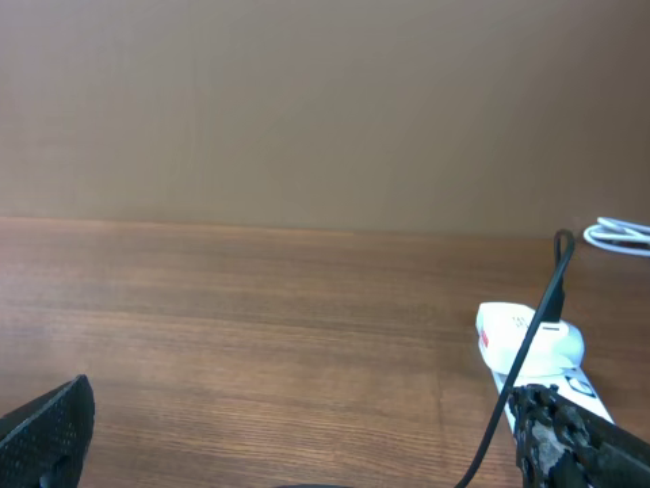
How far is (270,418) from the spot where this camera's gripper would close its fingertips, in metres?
0.253

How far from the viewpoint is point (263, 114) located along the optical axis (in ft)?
1.922

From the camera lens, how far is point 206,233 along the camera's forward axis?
0.628m

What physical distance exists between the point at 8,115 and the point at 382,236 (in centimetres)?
56.5

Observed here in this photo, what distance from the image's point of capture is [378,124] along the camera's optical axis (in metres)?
0.582

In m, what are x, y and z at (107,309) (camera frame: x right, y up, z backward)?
(-0.228, -0.069, -0.450)

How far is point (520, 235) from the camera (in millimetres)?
638

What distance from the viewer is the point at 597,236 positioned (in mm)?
605

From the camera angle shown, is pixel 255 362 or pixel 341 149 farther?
pixel 341 149

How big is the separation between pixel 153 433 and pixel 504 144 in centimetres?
52.4

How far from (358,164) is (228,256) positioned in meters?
0.216

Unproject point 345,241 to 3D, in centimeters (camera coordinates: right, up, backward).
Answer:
(2.9, 0.3, -61.3)

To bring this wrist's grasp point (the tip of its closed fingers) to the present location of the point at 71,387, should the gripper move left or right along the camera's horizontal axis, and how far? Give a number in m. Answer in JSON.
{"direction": "left", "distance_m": 0.046}

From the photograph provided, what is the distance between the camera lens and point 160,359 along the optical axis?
0.381m

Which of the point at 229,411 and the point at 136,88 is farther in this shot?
the point at 136,88

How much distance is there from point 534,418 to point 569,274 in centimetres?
51.6

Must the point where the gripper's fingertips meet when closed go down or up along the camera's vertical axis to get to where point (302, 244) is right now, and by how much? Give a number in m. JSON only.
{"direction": "up", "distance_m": 0.034}

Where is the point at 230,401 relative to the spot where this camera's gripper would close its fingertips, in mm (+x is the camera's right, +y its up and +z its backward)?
(-69, -88, -244)

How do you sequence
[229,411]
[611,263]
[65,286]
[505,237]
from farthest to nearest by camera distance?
[505,237] → [611,263] → [65,286] → [229,411]

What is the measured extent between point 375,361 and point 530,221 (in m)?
0.367

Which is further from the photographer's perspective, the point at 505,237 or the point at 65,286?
the point at 505,237

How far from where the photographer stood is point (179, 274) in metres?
0.519

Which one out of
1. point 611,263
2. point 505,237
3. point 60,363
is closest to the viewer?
point 60,363

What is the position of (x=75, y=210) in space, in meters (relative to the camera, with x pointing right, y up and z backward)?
(-0.390, 0.052, -0.666)

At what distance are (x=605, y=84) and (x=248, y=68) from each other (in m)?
0.443

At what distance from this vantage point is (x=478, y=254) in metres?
0.586

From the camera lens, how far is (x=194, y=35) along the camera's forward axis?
1.801ft
